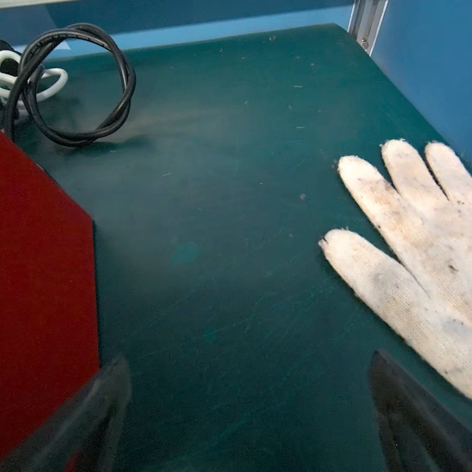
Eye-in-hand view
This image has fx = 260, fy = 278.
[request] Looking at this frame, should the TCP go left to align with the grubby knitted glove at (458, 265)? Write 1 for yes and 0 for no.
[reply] 0
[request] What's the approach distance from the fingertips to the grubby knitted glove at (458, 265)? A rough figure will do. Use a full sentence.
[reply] The along-axis distance from the fingertips to the grubby knitted glove at (458, 265) works out to 9 cm.
